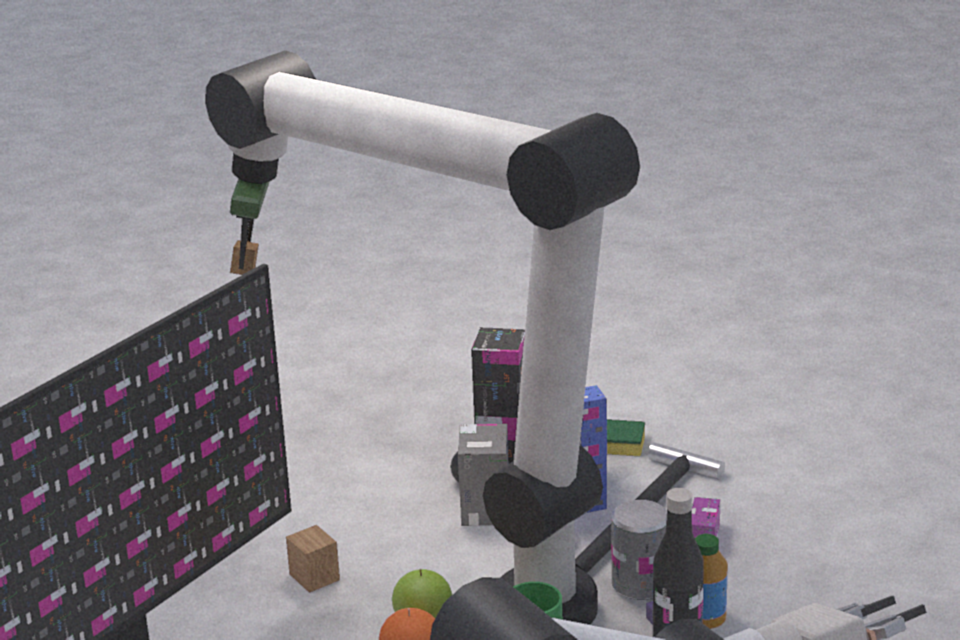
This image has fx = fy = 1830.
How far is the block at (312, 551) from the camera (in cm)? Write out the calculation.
Real size ≈ 8.2 cm
Opposite edges: (310, 527), (316, 589)
Size in the image = √((316 - 310)² + (589 - 527)²) = 62 px
Distance = focal length × real size / size in the image = 1830 × 8.2 / 62 = 242.0 cm
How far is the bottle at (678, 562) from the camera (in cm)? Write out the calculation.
Real size ≈ 5.9 cm
Opposite edges: (653, 562), (703, 562)
Size in the image = 703 - 653 = 50 px
Distance = focal length × real size / size in the image = 1830 × 5.9 / 50 = 215.9 cm
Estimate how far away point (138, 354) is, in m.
2.003
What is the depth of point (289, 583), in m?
2.408
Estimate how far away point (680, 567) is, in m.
2.154
